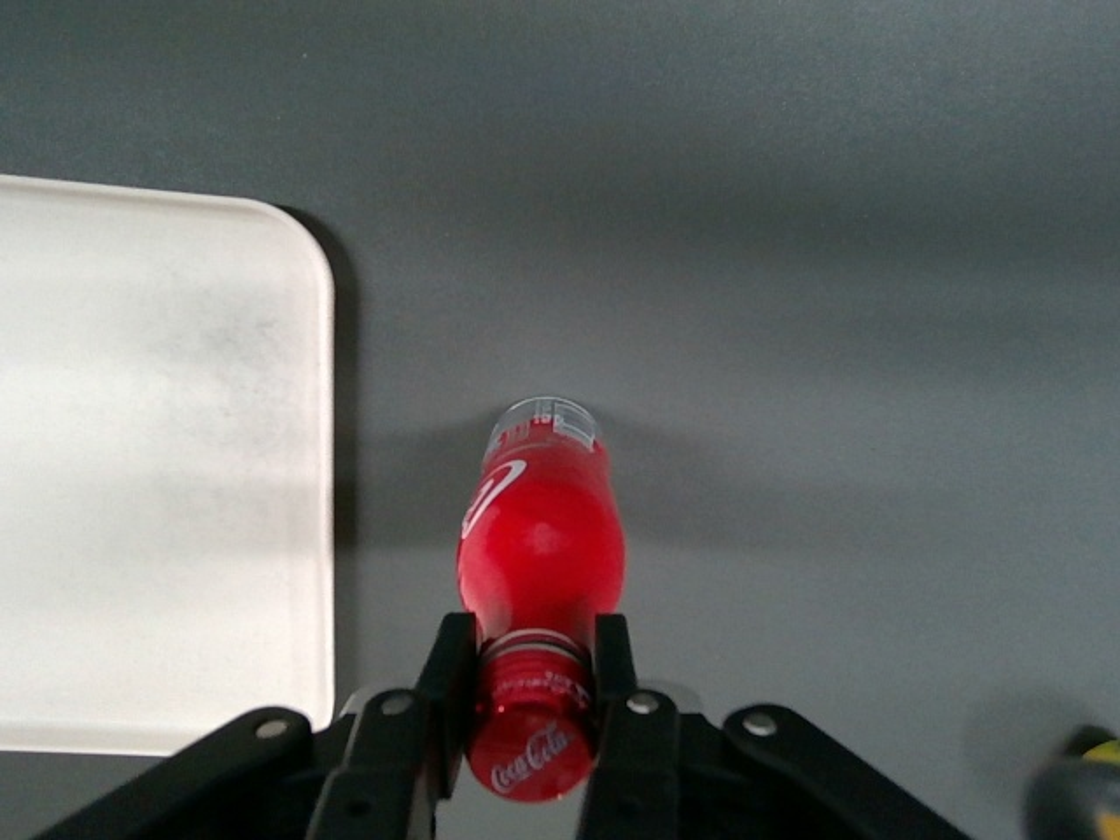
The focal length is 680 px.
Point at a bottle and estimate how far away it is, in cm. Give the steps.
Location: (539, 543)
Edge pixels: (460, 586), (613, 612)
Span in the image = √((613 − 460)² + (612 − 586)²) = 155 px
Real span ≈ 4.1 cm
Distance = focal length × real span ÷ span in the image = 680 × 4.1 ÷ 155 = 18.0 cm
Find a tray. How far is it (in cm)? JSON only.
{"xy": [156, 455], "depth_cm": 29.2}
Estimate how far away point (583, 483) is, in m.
0.204
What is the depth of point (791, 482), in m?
0.312
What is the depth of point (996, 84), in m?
0.269
